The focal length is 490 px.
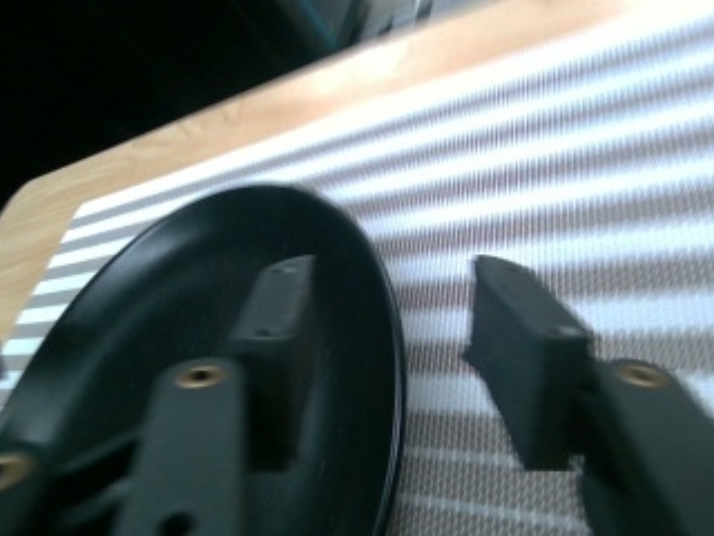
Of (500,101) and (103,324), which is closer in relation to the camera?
(500,101)

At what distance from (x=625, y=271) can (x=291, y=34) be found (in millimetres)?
1343

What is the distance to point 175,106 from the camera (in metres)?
1.35

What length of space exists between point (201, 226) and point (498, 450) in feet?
0.53

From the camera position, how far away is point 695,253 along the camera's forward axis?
0.13 metres

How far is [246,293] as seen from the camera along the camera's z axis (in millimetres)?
205

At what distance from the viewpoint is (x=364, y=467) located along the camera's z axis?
0.394 ft

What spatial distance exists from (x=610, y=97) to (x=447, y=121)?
0.205 feet

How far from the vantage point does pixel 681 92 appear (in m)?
0.15

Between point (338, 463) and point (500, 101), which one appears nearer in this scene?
point (338, 463)

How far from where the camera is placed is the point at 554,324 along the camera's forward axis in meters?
0.07

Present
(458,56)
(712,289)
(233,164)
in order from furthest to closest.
(233,164) → (458,56) → (712,289)

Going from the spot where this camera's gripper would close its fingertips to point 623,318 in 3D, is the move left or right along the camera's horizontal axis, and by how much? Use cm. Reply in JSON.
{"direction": "right", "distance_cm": 6.4}

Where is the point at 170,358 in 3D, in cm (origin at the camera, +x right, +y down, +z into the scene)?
(-8.2, 4.0, 21.3)

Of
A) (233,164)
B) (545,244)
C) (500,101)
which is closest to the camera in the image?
(545,244)

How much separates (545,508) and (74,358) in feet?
0.72

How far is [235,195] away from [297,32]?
1.24 metres

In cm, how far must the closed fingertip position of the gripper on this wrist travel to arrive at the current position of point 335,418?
5.6

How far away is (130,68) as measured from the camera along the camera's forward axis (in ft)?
4.09

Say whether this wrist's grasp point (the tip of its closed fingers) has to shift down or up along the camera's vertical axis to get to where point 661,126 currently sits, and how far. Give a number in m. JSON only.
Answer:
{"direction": "up", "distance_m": 0.051}

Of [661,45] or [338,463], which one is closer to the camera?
[338,463]

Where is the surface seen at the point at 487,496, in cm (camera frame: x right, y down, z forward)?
(3.4, 6.0, 12.6)

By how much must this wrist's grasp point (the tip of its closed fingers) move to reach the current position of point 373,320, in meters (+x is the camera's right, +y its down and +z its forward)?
(-0.003, 0.009, 0.032)

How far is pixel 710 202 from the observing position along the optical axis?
5.24 inches

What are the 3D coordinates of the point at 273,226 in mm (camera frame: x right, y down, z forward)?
(-35, -17, 202)

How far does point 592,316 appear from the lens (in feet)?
0.45
